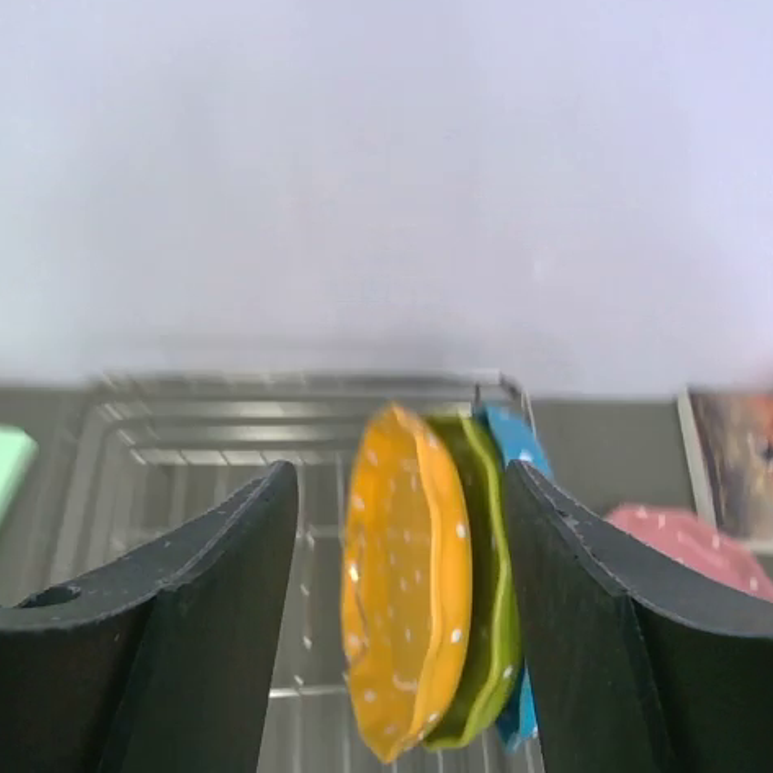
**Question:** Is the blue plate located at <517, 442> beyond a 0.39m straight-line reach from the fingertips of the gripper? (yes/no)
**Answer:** no

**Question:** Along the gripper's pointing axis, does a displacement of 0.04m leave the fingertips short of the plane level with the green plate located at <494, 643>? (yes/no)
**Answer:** no

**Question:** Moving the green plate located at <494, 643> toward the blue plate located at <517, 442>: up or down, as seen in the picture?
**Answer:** up

